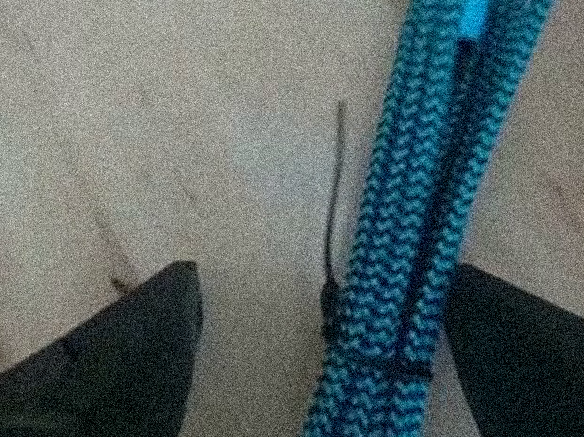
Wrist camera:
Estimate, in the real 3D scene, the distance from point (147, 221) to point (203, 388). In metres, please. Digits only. 0.031
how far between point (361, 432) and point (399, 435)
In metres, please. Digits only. 0.006
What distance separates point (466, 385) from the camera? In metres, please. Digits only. 0.099
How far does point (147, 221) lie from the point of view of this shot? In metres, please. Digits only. 0.110
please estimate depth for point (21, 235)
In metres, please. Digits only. 0.108
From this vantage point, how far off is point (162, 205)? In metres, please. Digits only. 0.111
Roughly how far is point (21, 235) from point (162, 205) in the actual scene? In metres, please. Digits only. 0.026
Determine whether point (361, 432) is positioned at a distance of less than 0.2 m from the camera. Yes
